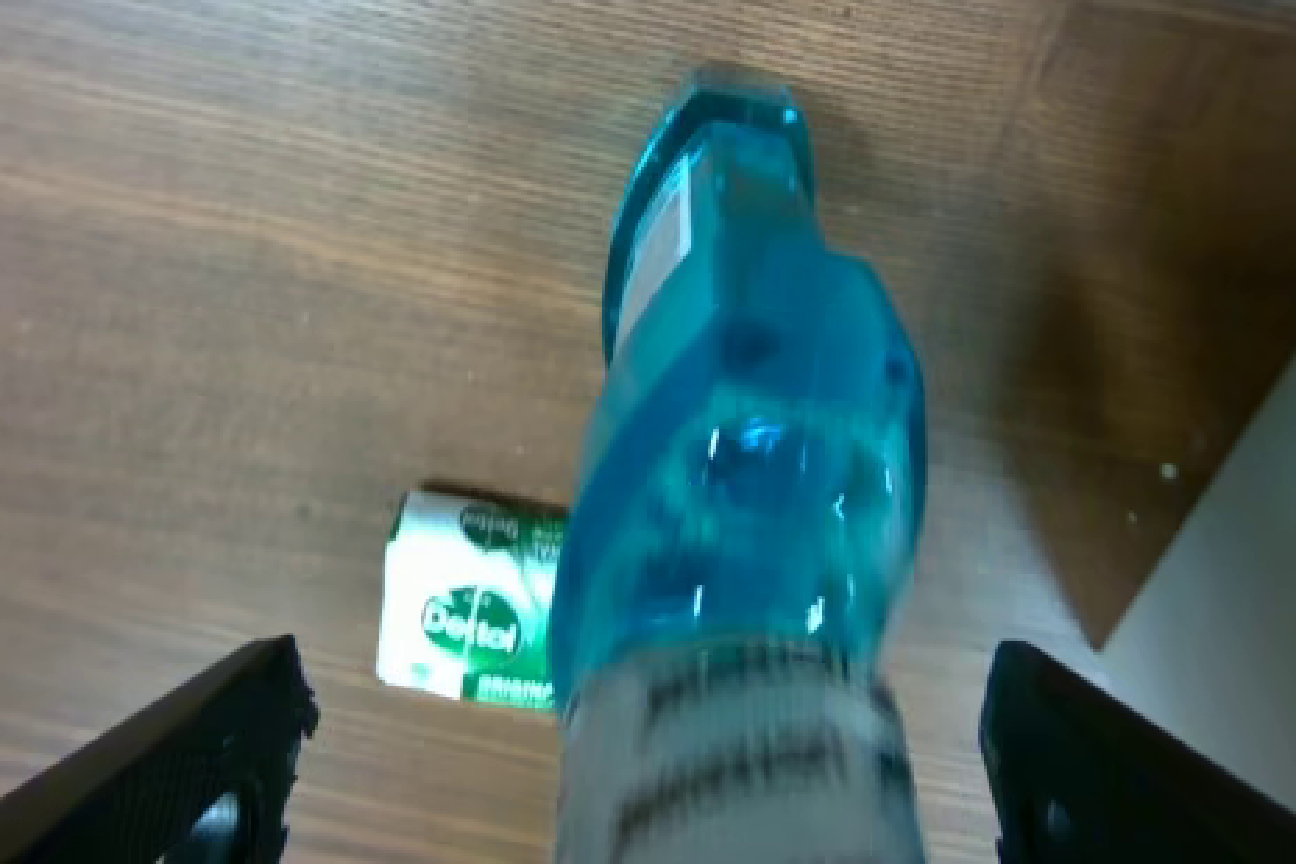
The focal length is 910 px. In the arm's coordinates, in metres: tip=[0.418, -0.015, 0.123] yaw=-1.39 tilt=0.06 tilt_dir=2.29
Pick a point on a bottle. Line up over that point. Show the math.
Bottle: pixel (737, 558)
Spot straight below the gripper: (675, 238)
Error right in the image ≈ 0.009 m
Error up in the image ≈ 0.019 m, after correcting for the viewing angle (in raw pixels, the point is below the landing spot)
Image right, in the arm's axes = (cos(yaw), sin(yaw)) = (cos(-1.39), sin(-1.39)) = (0.180, -0.984)
Image up, in the arm's axes = (-sin(yaw), cos(yaw)) = (0.984, 0.180)
Move = error right × image right + error up × image up = 0.009 × (0.180, -0.984) + 0.019 × (0.984, 0.180) = (0.020, -0.005) m
Target = tip + move = (0.418, -0.015) + (0.020, -0.005) = (0.438, -0.020) m
Length of the move = √(0.020² + (-0.005)²) = 0.021 m
Lined up before the move (within 0.02 m)? 0.021 ≥ 0.02, so no
